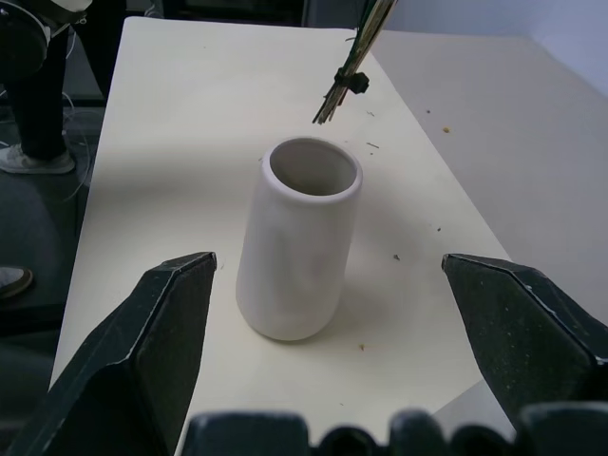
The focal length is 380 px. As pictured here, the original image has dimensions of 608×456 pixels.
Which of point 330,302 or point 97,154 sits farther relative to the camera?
point 97,154

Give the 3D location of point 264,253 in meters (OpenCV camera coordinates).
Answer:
(-0.021, 0.016, 0.225)

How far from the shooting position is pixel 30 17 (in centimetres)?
25.6

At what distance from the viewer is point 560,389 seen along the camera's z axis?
0.203 ft

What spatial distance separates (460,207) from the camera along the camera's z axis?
411 millimetres

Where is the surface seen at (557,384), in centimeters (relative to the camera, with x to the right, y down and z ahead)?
(4.4, 2.6, 6.2)

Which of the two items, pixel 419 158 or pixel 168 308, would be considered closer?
pixel 168 308

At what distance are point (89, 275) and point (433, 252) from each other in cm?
30.2

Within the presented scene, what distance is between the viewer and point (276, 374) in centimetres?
26.4

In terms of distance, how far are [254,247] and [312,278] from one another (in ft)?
0.133

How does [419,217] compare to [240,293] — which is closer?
[240,293]

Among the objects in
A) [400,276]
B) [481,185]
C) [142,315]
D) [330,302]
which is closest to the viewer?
[142,315]

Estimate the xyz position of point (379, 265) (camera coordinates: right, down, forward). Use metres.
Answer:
(0.073, 0.034, 0.338)

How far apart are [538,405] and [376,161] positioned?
0.387 meters

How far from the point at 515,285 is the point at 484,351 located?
0.058 ft

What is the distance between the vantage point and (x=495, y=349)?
77 mm

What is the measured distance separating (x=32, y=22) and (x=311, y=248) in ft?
0.822

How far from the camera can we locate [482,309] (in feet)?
0.275

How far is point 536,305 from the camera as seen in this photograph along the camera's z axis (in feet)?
0.223

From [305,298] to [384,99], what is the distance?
38.2 centimetres

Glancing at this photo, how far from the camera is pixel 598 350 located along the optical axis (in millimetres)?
58

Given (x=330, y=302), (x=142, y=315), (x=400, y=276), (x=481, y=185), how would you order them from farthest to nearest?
(x=481, y=185) > (x=400, y=276) > (x=330, y=302) > (x=142, y=315)

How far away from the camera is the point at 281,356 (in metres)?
0.272
